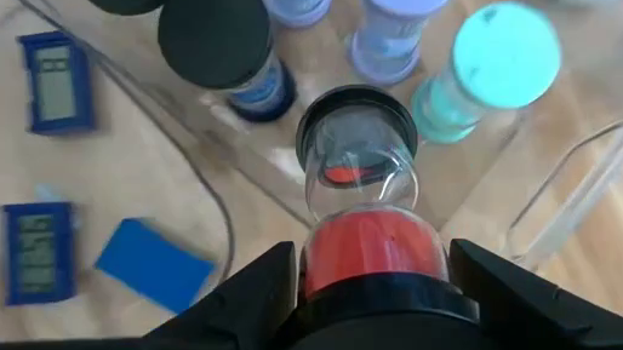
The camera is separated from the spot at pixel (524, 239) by 0.245 metres.
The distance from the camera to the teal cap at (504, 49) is 0.156 metres.
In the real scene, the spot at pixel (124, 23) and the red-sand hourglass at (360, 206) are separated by 0.261 metres, point to point.
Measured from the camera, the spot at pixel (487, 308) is 0.079 metres away.
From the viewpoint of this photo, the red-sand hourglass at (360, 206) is 0.086 metres away.
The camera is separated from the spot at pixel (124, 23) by 0.279 metres.
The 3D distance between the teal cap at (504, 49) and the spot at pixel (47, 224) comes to 0.273 metres.
